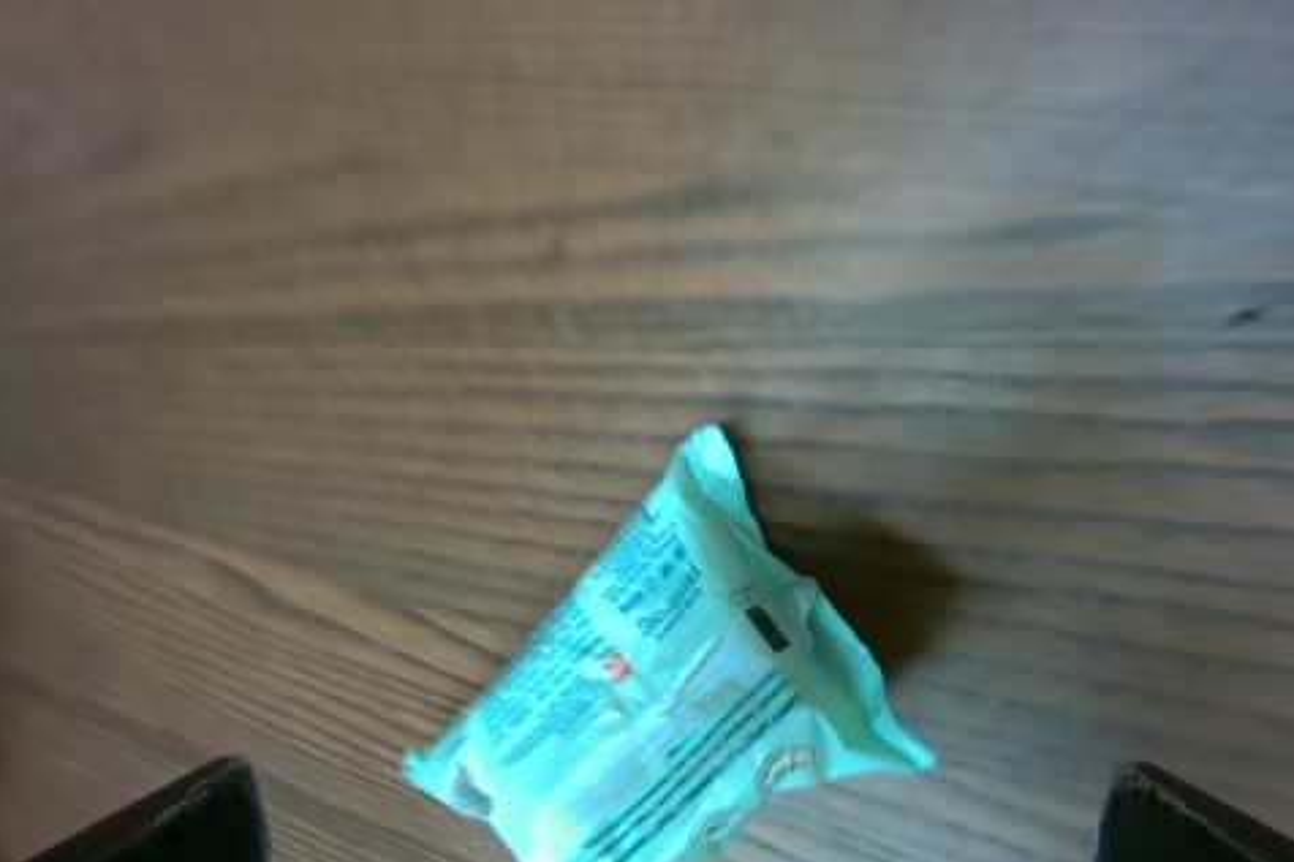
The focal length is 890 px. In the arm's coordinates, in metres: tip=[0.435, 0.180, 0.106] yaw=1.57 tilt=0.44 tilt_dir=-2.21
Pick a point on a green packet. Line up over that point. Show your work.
Green packet: pixel (689, 694)
Going straight down, the gripper lands at: (853, 564)
Error right in the picture ≈ -0.025 m
Error up in the picture ≈ -0.019 m
Picture right, in the arm's axes = (cos(yaw), sin(yaw)) = (cos(1.57), sin(1.57)) = (0.001, 1.000)
Picture up, in the arm's axes = (-sin(yaw), cos(yaw)) = (-1.000, 0.001)
Move = error right × picture right + error up × picture up = -0.025 × (0.001, 1.000) + (-0.019) × (-1.000, 0.001) = (0.019, -0.025) m
Goal = tip + move = (0.435, 0.180) + (0.019, -0.025) = (0.454, 0.155) m
Distance to move = √(0.019² + (-0.025)²) = 0.031 m
Already lined up (within 0.02 m)? 0.031 ≥ 0.02, so no
